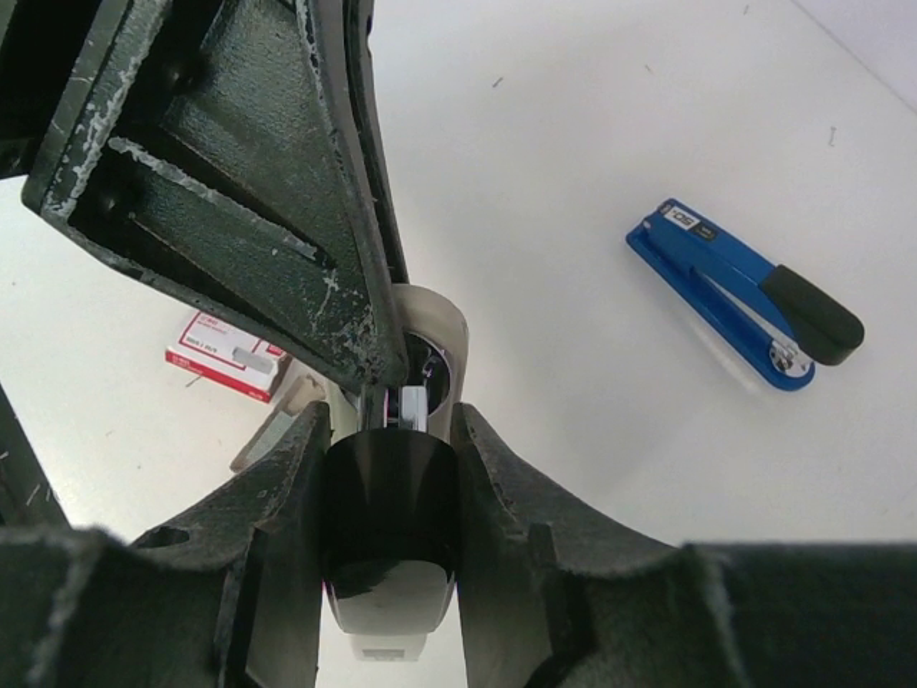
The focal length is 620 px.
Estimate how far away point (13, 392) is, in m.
0.36
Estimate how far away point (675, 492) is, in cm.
37.3
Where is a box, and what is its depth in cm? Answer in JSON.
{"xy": [215, 350], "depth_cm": 36.2}
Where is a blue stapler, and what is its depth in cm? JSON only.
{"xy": [785, 326], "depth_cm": 37.5}
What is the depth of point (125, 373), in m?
0.37
